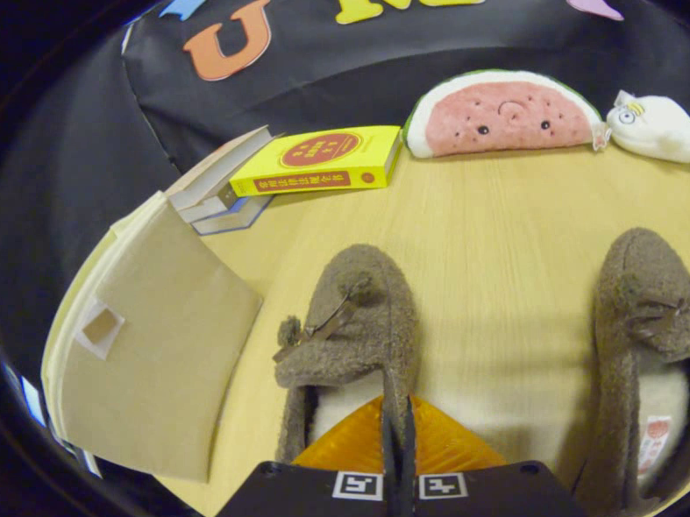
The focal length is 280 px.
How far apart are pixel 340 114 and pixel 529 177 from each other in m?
0.554

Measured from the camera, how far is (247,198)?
0.442 m

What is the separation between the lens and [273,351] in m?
0.228

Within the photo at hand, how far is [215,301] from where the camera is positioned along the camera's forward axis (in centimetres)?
22.2

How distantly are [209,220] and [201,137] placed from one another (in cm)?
60.7

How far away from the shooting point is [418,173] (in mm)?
384

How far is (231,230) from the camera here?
44.8 centimetres

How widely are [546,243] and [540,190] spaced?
0.106 m

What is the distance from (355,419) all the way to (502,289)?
0.518ft

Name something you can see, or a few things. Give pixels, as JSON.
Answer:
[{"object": "open storage box", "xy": [146, 350]}]

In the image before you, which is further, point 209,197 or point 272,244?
point 209,197

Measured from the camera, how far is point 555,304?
6.47 inches

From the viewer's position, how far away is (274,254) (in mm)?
342

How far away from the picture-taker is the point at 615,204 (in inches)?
7.99

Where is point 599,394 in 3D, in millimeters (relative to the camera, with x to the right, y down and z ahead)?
(150, 97, 99)

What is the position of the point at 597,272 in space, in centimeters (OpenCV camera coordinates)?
(20.7, 1.0, 16.6)

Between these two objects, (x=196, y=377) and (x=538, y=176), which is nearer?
(x=196, y=377)

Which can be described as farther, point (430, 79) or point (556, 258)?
point (430, 79)
